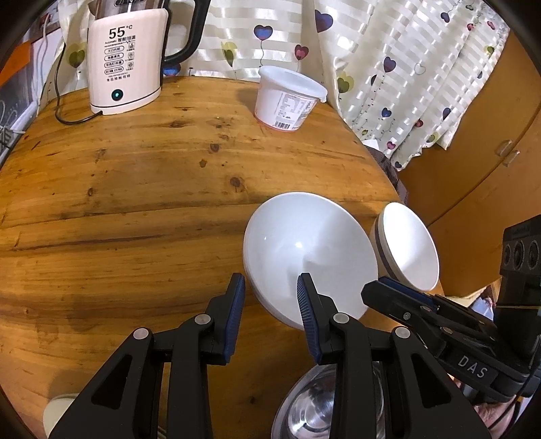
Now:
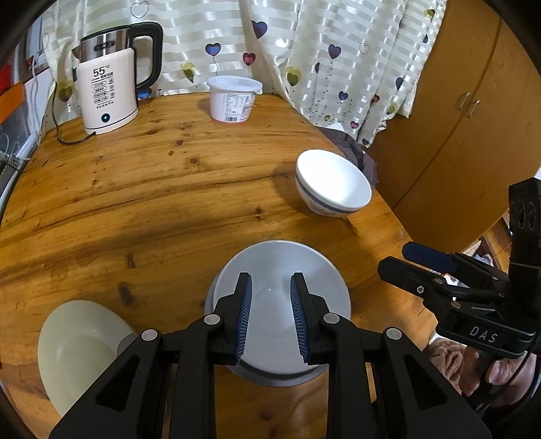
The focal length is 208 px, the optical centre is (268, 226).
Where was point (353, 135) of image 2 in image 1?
[388, 156]
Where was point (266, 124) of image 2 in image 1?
[320, 138]
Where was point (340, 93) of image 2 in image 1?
[384, 109]
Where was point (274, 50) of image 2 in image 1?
[334, 50]
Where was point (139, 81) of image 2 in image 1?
[167, 53]
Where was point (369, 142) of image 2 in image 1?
[401, 166]
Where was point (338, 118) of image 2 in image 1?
[376, 135]
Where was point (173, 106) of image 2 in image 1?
[206, 92]
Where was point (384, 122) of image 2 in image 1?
[421, 149]
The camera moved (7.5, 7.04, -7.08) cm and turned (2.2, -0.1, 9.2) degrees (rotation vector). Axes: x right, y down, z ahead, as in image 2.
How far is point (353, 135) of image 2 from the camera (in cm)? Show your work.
Match in image 1: (388, 156)
Lens distortion: too large to triangulate
Depth by eye ≈ 90.4 cm
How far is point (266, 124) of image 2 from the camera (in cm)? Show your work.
Match in image 1: (320, 138)
Lens distortion: too large to triangulate
Depth by eye ≈ 43.4 cm
